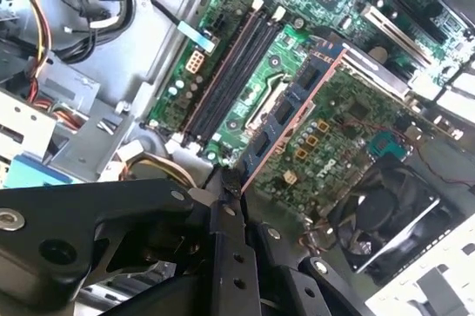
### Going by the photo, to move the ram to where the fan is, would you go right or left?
right

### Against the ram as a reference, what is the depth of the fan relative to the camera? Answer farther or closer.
farther

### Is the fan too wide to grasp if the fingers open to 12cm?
No

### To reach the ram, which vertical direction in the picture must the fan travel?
up

